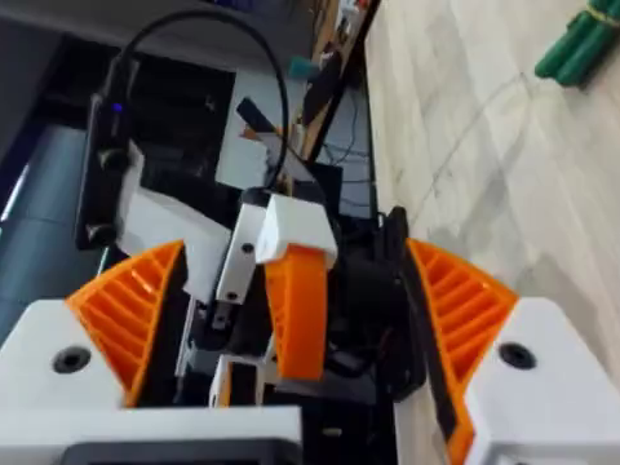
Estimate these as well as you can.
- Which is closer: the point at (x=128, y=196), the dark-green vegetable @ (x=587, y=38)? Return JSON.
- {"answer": "dark-green vegetable @ (x=587, y=38)"}
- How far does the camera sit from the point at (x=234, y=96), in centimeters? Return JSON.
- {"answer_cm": 291.2}
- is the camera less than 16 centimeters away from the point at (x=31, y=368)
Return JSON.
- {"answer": true}
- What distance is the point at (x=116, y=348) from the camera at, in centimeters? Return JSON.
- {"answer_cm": 12.1}
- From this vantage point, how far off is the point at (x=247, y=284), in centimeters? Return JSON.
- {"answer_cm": 31.4}
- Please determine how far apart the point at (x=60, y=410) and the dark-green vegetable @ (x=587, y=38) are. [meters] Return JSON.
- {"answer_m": 0.314}
